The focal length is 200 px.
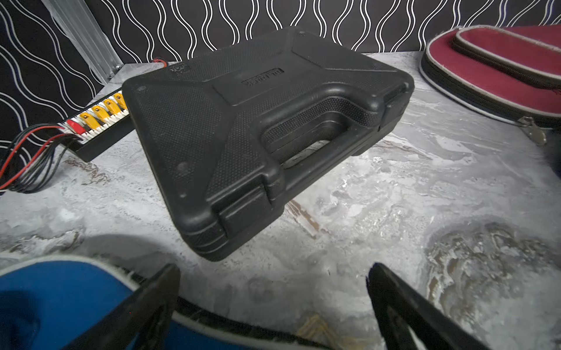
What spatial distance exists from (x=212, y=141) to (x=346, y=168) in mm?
133

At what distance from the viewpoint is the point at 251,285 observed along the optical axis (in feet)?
0.455

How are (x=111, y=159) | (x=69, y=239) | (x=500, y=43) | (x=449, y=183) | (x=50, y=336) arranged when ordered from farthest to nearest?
1. (x=500, y=43)
2. (x=111, y=159)
3. (x=449, y=183)
4. (x=69, y=239)
5. (x=50, y=336)

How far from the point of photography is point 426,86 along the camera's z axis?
0.293m

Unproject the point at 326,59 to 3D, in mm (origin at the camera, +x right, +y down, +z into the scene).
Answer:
(52, -107, 206)

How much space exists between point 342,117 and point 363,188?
65 mm

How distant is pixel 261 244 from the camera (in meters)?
0.155

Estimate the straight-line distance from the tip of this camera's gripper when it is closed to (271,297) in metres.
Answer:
0.051

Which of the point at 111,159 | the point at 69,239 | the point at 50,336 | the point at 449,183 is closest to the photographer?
the point at 50,336

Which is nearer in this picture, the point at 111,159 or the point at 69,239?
the point at 69,239

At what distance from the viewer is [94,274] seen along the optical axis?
0.381 ft

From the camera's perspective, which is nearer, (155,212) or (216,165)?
(216,165)

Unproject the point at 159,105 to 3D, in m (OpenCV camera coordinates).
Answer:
(-0.097, -0.048, 0.161)

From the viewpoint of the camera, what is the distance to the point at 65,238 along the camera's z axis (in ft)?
0.536

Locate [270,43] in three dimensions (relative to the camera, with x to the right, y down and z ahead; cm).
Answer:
(-0.7, -14.0, 23.6)

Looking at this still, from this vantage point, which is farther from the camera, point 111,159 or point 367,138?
point 111,159

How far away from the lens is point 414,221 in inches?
6.42

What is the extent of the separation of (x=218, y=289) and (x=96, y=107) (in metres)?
0.248

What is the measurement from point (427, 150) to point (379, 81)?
9.8cm

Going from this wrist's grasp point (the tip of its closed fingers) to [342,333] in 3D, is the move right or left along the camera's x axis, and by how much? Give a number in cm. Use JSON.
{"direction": "right", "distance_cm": 4.1}

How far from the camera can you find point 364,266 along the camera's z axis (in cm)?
14.3

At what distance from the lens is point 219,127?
143 mm

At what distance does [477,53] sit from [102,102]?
0.490m

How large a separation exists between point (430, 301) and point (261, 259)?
0.116 meters

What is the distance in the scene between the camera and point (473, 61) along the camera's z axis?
26.9 cm

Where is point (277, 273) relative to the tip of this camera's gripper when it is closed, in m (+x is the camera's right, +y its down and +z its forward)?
(0.001, 0.022, 0.047)

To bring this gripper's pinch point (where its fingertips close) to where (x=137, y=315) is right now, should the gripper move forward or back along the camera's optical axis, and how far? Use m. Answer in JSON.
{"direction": "back", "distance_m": 0.027}
